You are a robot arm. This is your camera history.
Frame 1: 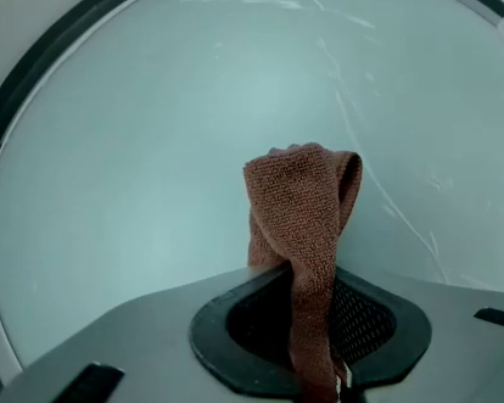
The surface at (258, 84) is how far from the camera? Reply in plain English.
It's about 16.2cm away.

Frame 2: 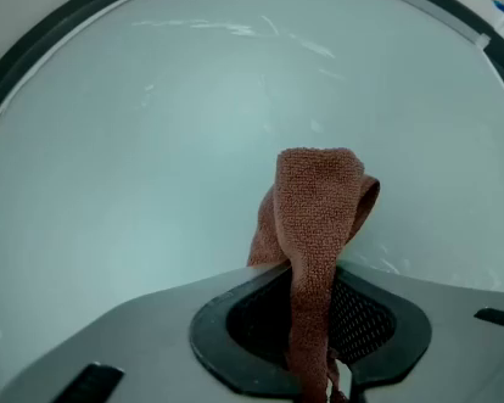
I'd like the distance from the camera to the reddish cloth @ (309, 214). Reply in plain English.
That's 7.8cm.

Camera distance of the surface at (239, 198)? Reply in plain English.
It's about 13.7cm away.

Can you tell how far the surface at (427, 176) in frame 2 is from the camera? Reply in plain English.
Looks like 12.5cm.

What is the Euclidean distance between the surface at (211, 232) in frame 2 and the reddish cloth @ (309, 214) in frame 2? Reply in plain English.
Roughly 7.8cm.

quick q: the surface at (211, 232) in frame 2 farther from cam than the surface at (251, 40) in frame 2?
No.

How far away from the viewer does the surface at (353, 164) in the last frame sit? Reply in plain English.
It's roughly 7.4cm from the lens.

